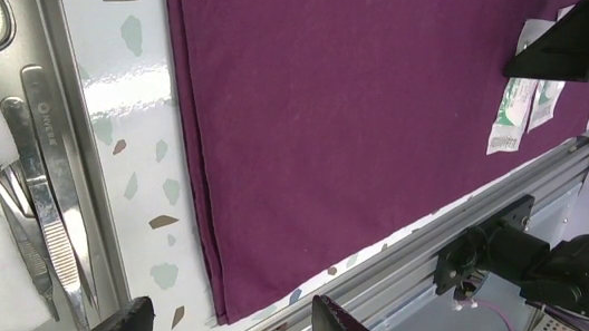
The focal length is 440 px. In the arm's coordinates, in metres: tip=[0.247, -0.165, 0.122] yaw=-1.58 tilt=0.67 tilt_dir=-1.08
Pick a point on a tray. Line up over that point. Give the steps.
Tray: at (35, 40)
Where the gripper would land: (115, 183)
Offset right in the picture ≈ -0.024 m
Offset up in the picture ≈ 0.072 m
Picture right, in the arm's axes = (cos(yaw), sin(yaw)) = (cos(-1.58), sin(-1.58)) = (-0.009, -1.000)
Picture up, in the arm's axes = (-sin(yaw), cos(yaw)) = (1.000, -0.009)
Move = offset right × picture right + offset up × picture up = -0.024 × (-0.009, -1.000) + 0.072 × (1.000, -0.009) = (0.072, 0.023) m
Target = tip + move = (0.247, -0.165) + (0.072, 0.023) = (0.319, -0.142) m
Length of the move = √(0.072² + 0.023²) = 0.076 m
Lined up before the move (within 0.02 m)? 0.076 ≥ 0.02, so no
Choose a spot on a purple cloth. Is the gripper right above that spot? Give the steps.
Purple cloth: at (343, 85)
Where the gripper would land: (115, 183)
Offset right in the picture ≈ 0.158 m
Offset up in the picture ≈ 0.032 m
Picture right, in the arm's axes = (cos(yaw), sin(yaw)) = (cos(-1.58), sin(-1.58)) = (-0.009, -1.000)
Picture up, in the arm's axes = (-sin(yaw), cos(yaw)) = (1.000, -0.009)
Move = offset right × picture right + offset up × picture up = 0.158 × (-0.009, -1.000) + 0.032 × (1.000, -0.009) = (0.031, -0.158) m
Target = tip + move = (0.247, -0.165) + (0.031, -0.158) = (0.278, -0.323) m
Length of the move = √(0.031² + (-0.158)²) = 0.161 m
Lined up (within 0.02 m)? 0.161 ≥ 0.02, so no
